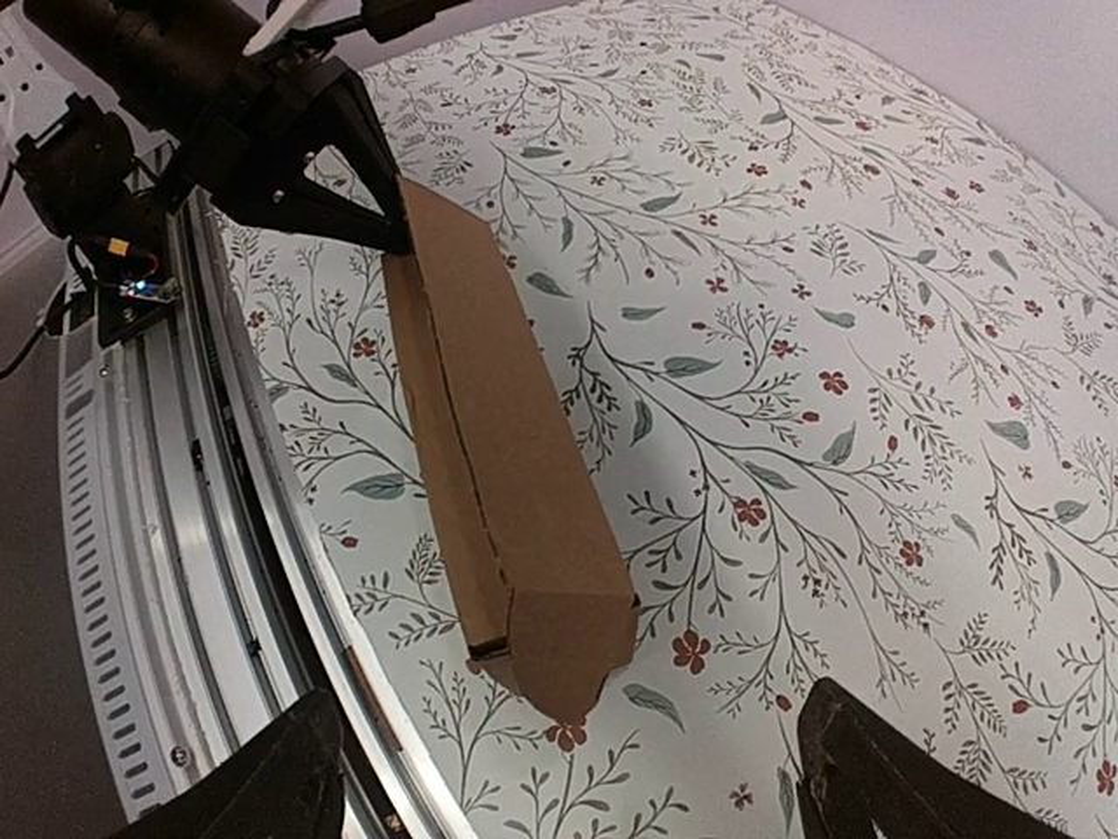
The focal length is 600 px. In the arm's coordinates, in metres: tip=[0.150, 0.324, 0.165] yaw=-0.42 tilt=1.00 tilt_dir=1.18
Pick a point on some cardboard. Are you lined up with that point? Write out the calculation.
Cardboard: at (542, 586)
Going straight down, the gripper lands at: (590, 741)
Error right in the image ~ -0.008 m
Error up in the image ~ 0.037 m
Image right, in the arm's axes = (cos(yaw), sin(yaw)) = (cos(-0.42), sin(-0.42)) = (0.913, -0.408)
Image up, in the arm's axes = (-sin(yaw), cos(yaw)) = (0.408, 0.913)
Move = error right * image right + error up * image up = -0.008 * (0.913, -0.408) + 0.037 * (0.408, 0.913) = (0.008, 0.037) m
New position = tip + move = (0.150, 0.324) + (0.008, 0.037) = (0.158, 0.361) m
Distance to move = sqrt(0.008**2 + 0.037**2) = 0.038 m
Lined up (within 0.02 m)? 0.038 >= 0.02, so no
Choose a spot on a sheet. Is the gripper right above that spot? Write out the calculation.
Sheet: at (821, 310)
Going straight down, the gripper lands at: (590, 741)
Error right in the image ~ 0.153 m
Error up in the image ~ 0.228 m
Image right, in the arm's axes = (cos(yaw), sin(yaw)) = (cos(-0.42), sin(-0.42)) = (0.913, -0.408)
Image up, in the arm's axes = (-sin(yaw), cos(yaw)) = (0.408, 0.913)
Move = error right * image right + error up * image up = 0.153 * (0.913, -0.408) + 0.228 * (0.408, 0.913) = (0.233, 0.146) m
New position = tip + move = (0.150, 0.324) + (0.233, 0.146) = (0.383, 0.470) m
Distance to move = sqrt(0.233**2 + 0.146**2) = 0.275 m
Lined up (within 0.02 m)? 0.275 >= 0.02, so no
